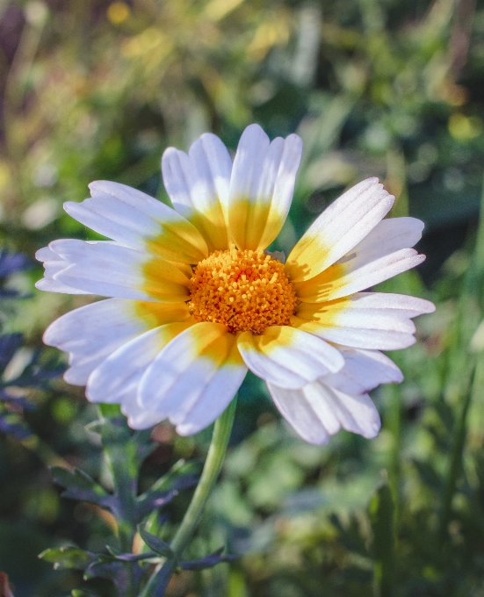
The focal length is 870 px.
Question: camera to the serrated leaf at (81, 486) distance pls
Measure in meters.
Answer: approx. 0.127 m

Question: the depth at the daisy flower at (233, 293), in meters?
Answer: approx. 0.125 m

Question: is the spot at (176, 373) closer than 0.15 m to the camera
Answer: yep

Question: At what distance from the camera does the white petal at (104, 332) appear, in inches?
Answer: approx. 4.5 in

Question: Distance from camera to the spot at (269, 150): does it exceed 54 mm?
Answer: yep

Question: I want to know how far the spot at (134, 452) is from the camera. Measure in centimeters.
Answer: approx. 13.1 cm

